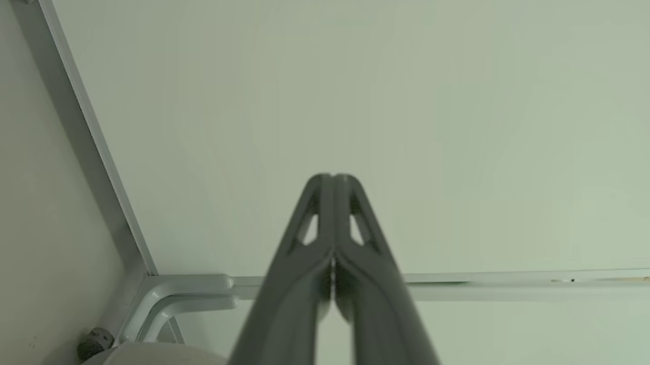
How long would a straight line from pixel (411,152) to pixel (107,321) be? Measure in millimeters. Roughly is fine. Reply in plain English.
The distance separating pixel (411,152) and pixel (107,321) is roughly 700 millimetres.

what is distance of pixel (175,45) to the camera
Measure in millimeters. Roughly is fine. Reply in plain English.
Relative to the camera, pixel (175,45) sits at a depth of 704 millimetres.

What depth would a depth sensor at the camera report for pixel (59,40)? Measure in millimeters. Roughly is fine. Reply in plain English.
The camera is separated from pixel (59,40) by 701 millimetres.

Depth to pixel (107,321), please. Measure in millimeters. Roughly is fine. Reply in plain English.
From the viewpoint of this photo, pixel (107,321) is 892 millimetres away.

